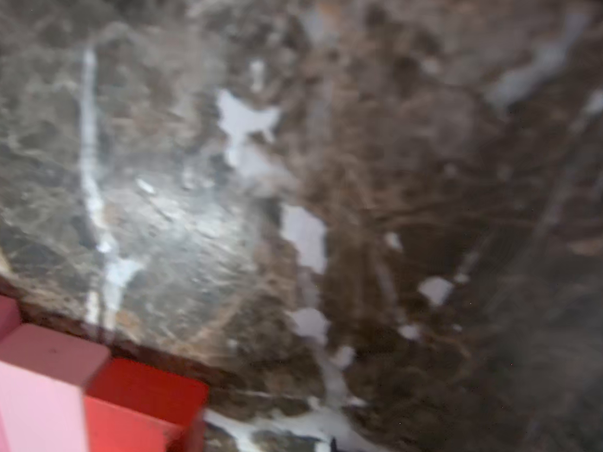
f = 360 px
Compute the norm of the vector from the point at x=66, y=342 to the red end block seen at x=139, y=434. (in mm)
~33 millimeters.
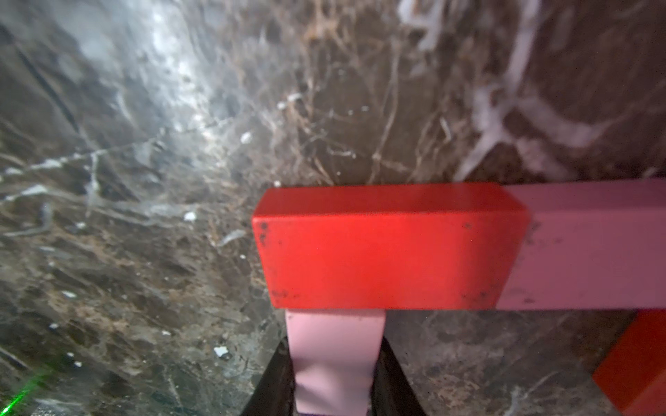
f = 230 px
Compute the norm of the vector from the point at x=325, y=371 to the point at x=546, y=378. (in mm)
~104 millimeters.
